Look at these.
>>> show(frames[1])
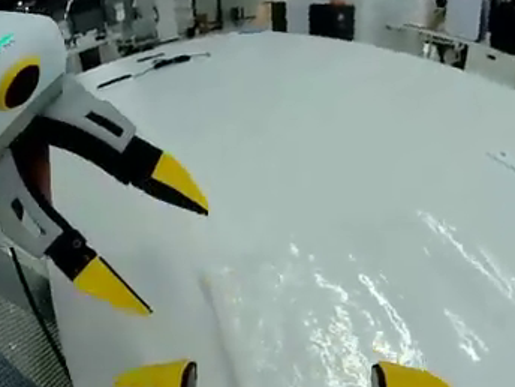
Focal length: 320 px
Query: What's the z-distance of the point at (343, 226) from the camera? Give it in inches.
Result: 11.7 inches
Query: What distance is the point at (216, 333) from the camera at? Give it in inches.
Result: 8.5 inches
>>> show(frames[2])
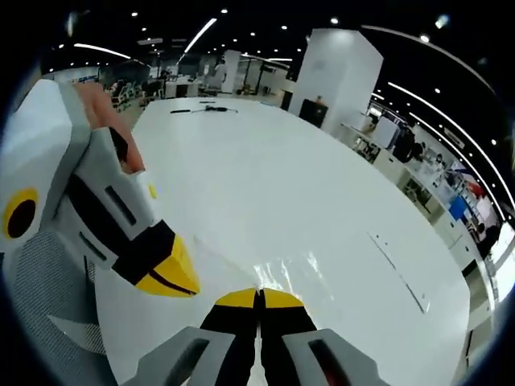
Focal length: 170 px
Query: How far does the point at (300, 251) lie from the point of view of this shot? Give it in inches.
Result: 11.4 inches
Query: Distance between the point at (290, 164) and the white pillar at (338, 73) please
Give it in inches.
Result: 93.0 inches
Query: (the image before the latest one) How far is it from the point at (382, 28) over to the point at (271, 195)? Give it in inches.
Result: 101.7 inches
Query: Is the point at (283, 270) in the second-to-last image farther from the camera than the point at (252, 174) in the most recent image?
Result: nope
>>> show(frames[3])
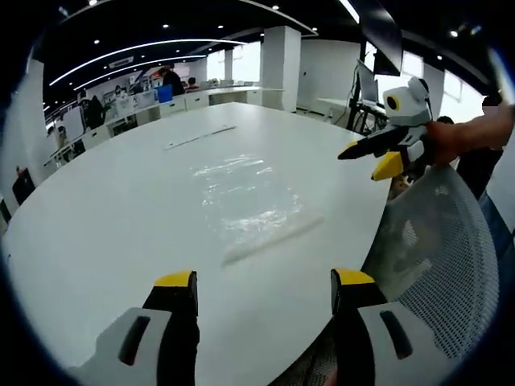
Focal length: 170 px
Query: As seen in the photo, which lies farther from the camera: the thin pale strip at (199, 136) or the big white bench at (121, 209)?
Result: the thin pale strip
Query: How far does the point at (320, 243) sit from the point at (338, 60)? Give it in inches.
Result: 191.7 inches
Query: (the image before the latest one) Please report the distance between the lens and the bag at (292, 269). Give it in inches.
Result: 10.3 inches
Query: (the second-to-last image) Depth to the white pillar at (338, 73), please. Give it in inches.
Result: 66.9 inches
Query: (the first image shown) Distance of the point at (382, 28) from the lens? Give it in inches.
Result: 89.0 inches
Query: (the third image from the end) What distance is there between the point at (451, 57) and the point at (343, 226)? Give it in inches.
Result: 154.8 inches
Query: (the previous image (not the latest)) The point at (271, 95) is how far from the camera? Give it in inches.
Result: 208.8 inches
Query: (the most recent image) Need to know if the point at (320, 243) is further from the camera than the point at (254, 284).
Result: yep
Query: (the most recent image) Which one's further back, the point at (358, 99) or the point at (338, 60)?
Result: the point at (338, 60)
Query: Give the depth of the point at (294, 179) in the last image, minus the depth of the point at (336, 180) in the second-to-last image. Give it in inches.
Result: -7.3 inches
